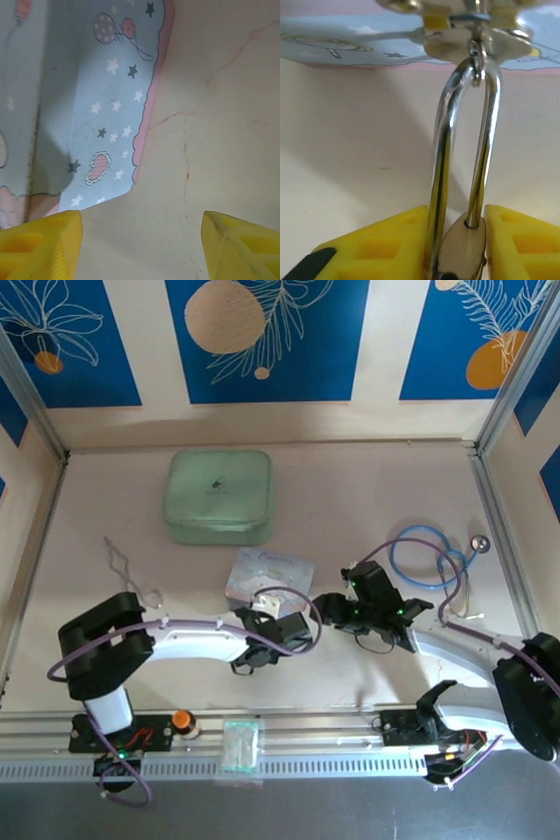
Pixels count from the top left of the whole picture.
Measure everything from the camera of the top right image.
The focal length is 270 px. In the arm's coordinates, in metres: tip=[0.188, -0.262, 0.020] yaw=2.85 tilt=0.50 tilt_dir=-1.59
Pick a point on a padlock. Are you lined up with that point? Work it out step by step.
Padlock: at (463, 254)
Where the gripper would land: (458, 218)
Error right in the image ≈ 0.004 m
Error up in the image ≈ -0.003 m
Image right, in the arm's axes = (cos(yaw), sin(yaw)) = (cos(2.85), sin(2.85)) = (-0.958, 0.287)
Image up, in the arm's axes = (-sin(yaw), cos(yaw)) = (-0.287, -0.958)
Move = error right * image right + error up * image up = 0.004 * (-0.958, 0.287) + (-0.003) * (-0.287, -0.958) = (-0.003, 0.004) m
New position = tip + move = (0.188, -0.262) + (-0.003, 0.004) = (0.185, -0.258) m
Length of the move = sqrt((-0.003)^2 + 0.004^2) = 0.005 m
Lined up (within 0.02 m)? 0.005 < 0.02, so yes
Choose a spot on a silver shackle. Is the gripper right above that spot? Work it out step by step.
Silver shackle: at (445, 140)
Where the gripper would land: (458, 218)
Error right in the image ≈ 0.001 m
Error up in the image ≈ 0.029 m
Image right, in the arm's axes = (cos(yaw), sin(yaw)) = (cos(2.85), sin(2.85)) = (-0.958, 0.287)
Image up, in the arm's axes = (-sin(yaw), cos(yaw)) = (-0.287, -0.958)
Move = error right * image right + error up * image up = 0.001 * (-0.958, 0.287) + 0.029 * (-0.287, -0.958) = (-0.009, -0.027) m
New position = tip + move = (0.188, -0.262) + (-0.009, -0.027) = (0.179, -0.289) m
Length of the move = sqrt((-0.009)^2 + (-0.027)^2) = 0.028 m
Lined up (within 0.02 m)? 0.028 >= 0.02, so no
